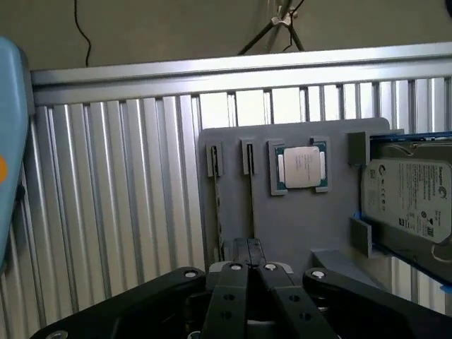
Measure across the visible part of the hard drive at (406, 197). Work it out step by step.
Actual size ≈ 10.6 cm
Edges: (406, 135), (406, 260)
Size in the image = 260 - 135 = 125 px
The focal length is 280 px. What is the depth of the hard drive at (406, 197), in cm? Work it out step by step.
Distance = focal length · actual size / size in the image = 280 · 10.6 / 125 = 23.7 cm
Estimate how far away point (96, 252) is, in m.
0.32
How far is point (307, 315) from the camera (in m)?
0.08
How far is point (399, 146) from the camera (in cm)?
23.4
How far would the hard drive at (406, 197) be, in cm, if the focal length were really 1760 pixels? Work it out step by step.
Distance = focal length · actual size / size in the image = 1760 · 10.6 / 125 = 149.2 cm
